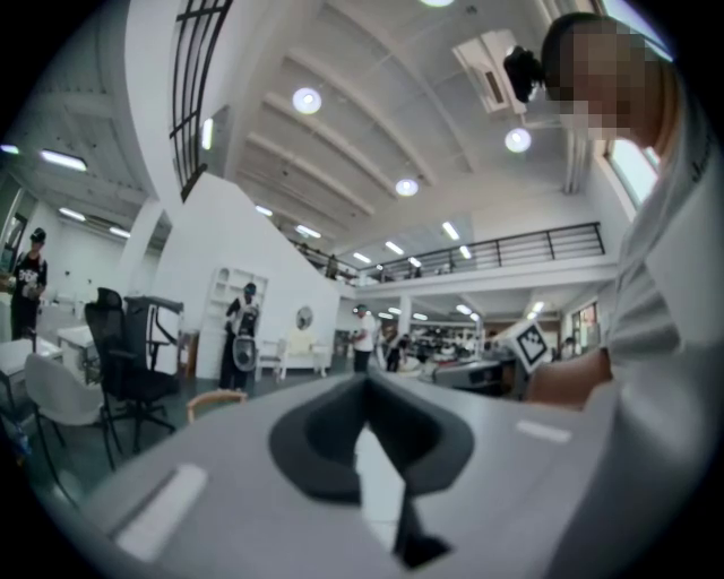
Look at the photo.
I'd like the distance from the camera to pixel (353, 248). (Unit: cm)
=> 786.4 centimetres.
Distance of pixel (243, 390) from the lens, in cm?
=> 199.8 centimetres.
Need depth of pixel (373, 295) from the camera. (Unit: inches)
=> 237.7 inches.
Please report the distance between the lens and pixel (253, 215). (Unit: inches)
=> 120.4 inches.
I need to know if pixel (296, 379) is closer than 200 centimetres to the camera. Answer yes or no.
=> No.
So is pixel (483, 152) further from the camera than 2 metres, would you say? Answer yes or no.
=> Yes.
